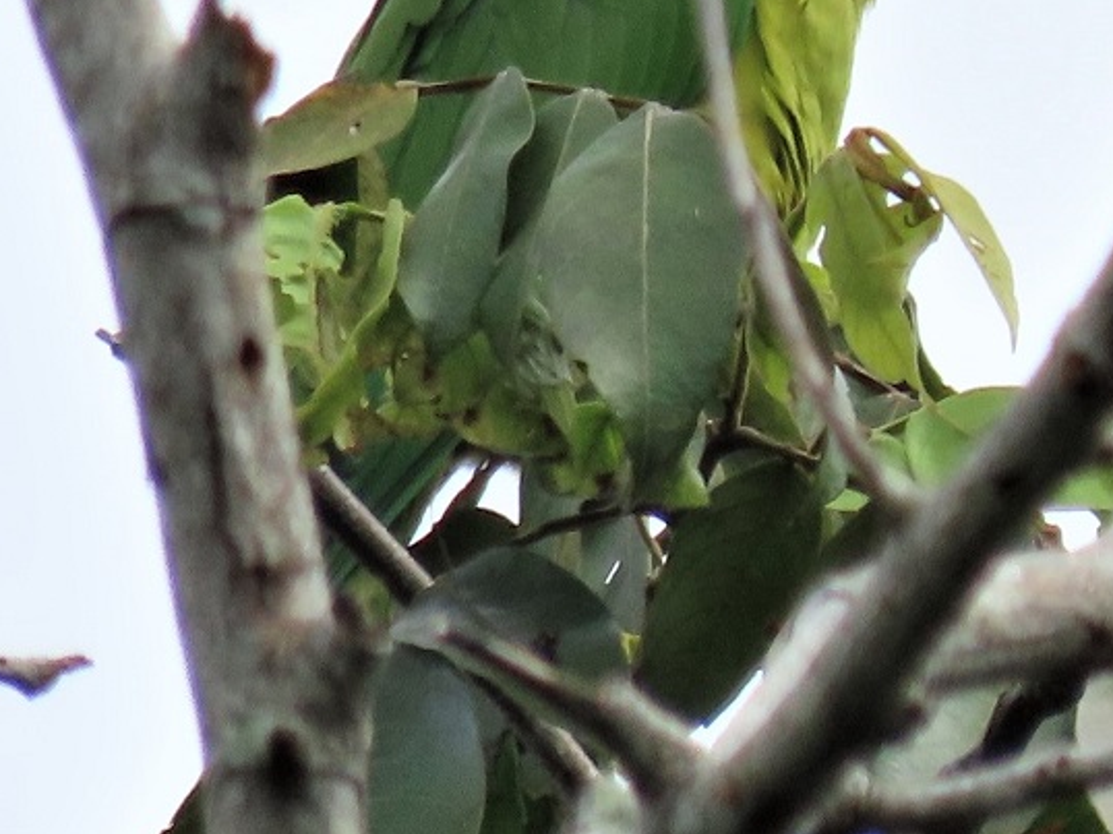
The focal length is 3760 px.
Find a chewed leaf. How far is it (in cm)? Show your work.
Location: (644, 276)
Edge pixels: (636, 110), (652, 479)
Size in pixels = √((652 − 636)² + (479 − 110)²) = 369 px
Real size ≈ 6.8 cm
Distance = focal length × real size ÷ size in pixels = 3760 × 6.8 ÷ 369 = 69.3 cm
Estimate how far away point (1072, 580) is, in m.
0.52
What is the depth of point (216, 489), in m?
0.51
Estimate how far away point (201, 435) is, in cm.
51.4
